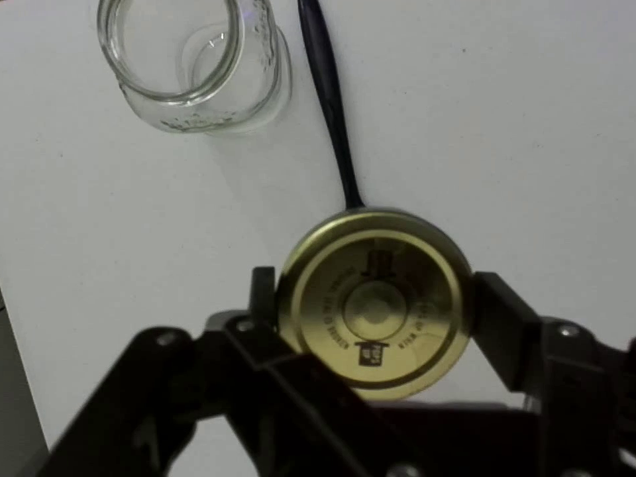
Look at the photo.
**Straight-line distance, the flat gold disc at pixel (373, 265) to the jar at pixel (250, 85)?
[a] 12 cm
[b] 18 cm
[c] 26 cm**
a

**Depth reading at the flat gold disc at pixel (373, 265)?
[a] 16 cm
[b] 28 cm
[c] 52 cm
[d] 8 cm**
a

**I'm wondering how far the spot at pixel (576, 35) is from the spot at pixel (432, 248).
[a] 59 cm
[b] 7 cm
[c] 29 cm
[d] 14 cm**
c

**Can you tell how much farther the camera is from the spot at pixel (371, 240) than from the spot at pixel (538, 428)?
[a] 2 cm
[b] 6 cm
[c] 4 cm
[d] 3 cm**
b

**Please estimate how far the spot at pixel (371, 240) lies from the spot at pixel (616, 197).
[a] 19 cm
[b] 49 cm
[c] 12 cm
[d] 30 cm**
d

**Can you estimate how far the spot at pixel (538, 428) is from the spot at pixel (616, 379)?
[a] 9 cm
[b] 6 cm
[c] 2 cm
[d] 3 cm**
d

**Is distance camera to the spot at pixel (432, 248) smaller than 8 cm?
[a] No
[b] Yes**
a

